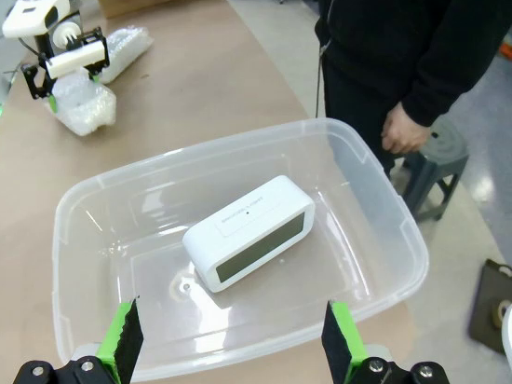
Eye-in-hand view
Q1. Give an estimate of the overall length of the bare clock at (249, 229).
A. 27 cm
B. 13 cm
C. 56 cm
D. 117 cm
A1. B

